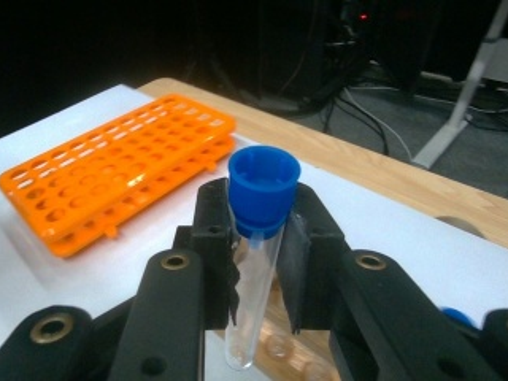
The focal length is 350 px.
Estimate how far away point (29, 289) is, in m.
0.304
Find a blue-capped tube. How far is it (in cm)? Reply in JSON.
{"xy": [264, 170], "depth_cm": 7.5}
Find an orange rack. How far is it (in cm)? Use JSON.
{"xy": [80, 188], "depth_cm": 32.9}
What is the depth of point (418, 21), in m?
1.402
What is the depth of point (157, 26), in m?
1.447
